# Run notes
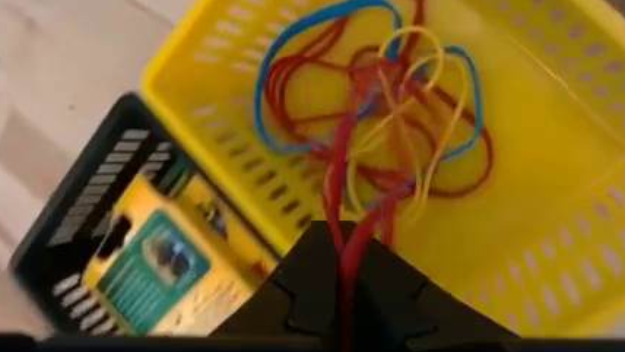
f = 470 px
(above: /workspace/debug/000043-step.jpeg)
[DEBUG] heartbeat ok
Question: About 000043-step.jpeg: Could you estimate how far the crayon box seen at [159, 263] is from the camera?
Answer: About 19.8 cm.

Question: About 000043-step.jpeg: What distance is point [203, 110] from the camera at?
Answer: I'd say 17.6 cm.

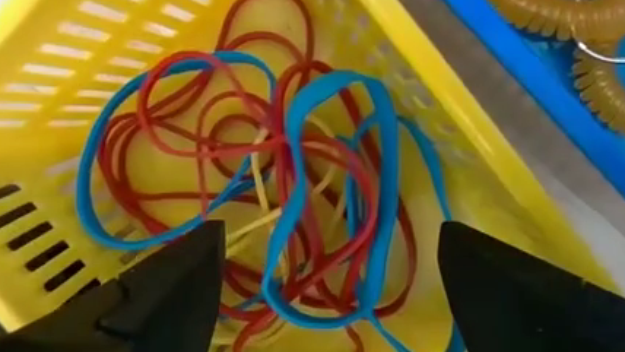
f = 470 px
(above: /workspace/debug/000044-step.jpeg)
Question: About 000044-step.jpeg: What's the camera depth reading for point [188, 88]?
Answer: 14.3 cm or so.

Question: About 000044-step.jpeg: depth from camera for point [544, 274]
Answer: Depth: 7.9 cm.

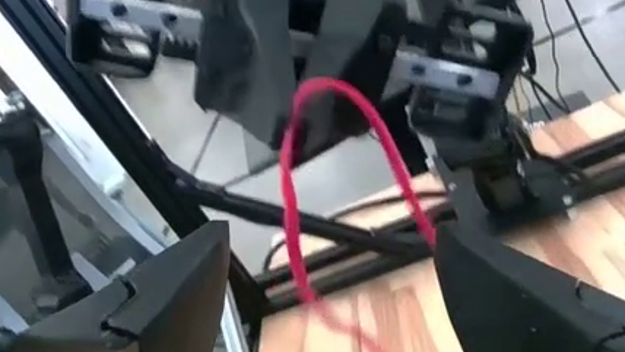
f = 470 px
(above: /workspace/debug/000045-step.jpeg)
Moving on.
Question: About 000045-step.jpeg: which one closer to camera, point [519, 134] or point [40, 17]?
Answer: Point [40, 17], by the look of it.

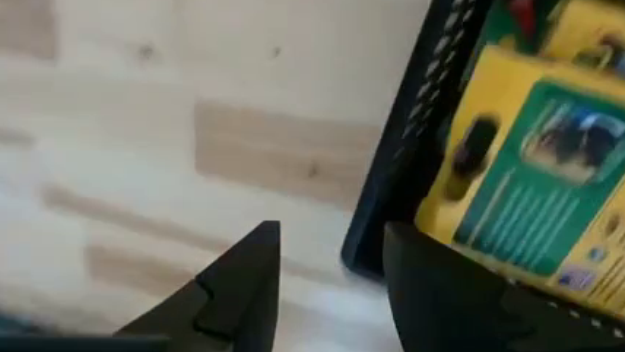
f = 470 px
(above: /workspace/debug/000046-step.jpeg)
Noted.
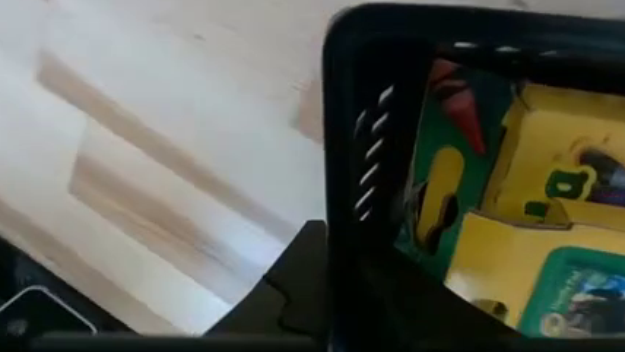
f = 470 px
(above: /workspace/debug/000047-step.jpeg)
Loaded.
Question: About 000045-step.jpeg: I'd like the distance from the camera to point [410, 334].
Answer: It's 53.5 cm away.

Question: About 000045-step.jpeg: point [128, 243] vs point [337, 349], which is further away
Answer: That's point [128, 243].

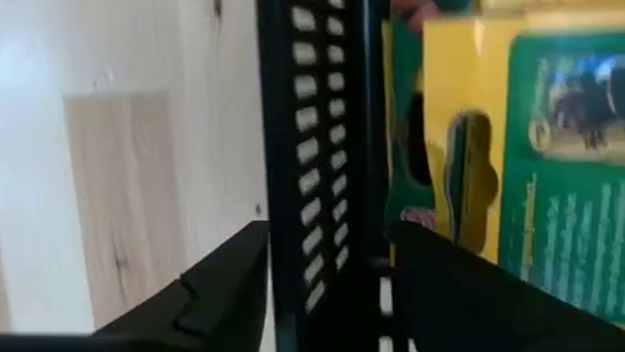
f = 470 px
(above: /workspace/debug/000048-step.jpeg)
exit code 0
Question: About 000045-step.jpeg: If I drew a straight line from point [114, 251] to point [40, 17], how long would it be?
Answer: About 128.8 cm.

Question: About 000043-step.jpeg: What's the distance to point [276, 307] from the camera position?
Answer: Roughly 6.6 cm from the viewpoint.

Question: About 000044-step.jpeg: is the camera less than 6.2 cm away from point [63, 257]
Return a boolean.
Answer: false

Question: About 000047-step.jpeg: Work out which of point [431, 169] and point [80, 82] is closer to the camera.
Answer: Point [431, 169] is closer to the camera.

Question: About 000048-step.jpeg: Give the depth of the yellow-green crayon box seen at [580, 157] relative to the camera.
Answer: I'd estimate 9.8 cm.

